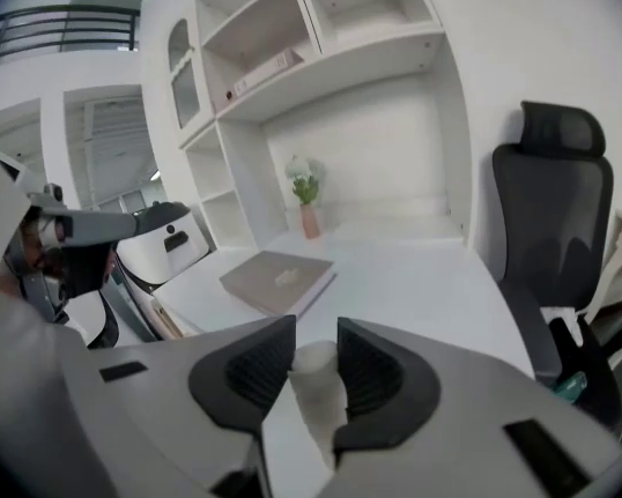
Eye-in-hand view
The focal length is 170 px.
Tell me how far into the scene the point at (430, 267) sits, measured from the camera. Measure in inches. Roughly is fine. About 14 in
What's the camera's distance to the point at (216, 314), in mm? About 390 mm
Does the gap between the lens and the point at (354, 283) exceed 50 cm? No
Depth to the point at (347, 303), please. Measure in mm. About 334 mm
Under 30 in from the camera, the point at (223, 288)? Yes
